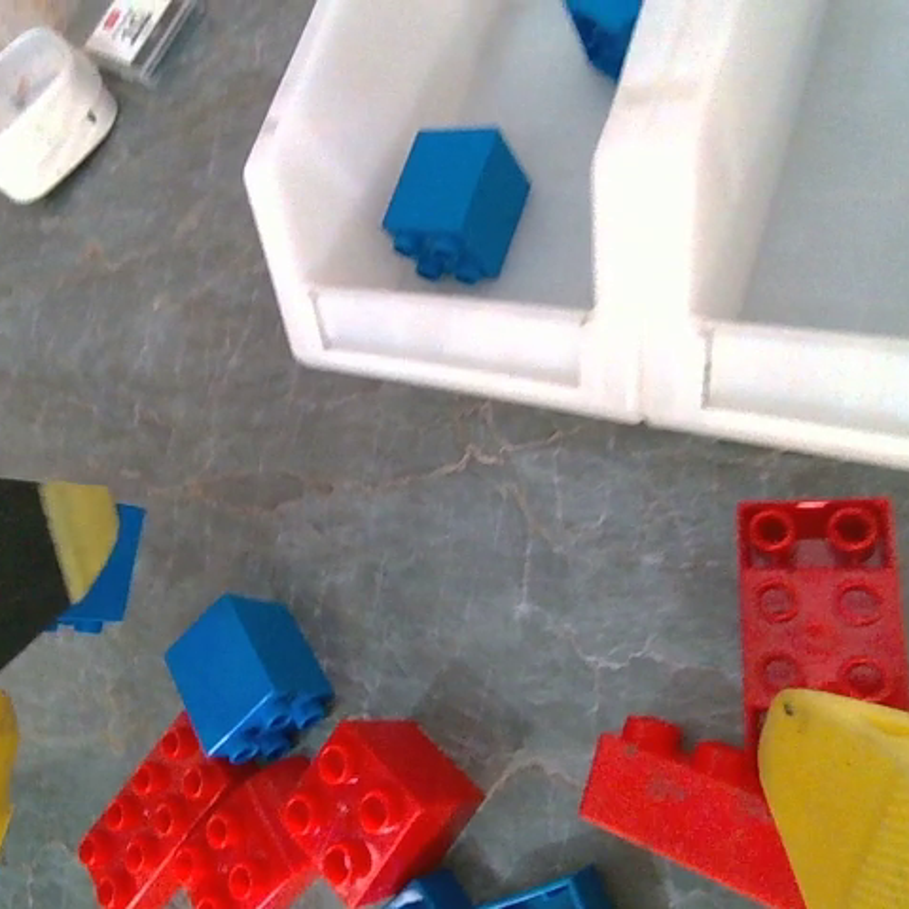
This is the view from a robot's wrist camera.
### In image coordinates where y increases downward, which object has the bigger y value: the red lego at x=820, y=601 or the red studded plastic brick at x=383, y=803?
the red studded plastic brick

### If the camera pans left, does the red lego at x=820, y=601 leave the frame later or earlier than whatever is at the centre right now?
earlier

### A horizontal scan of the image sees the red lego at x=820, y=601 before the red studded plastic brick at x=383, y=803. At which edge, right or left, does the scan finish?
left

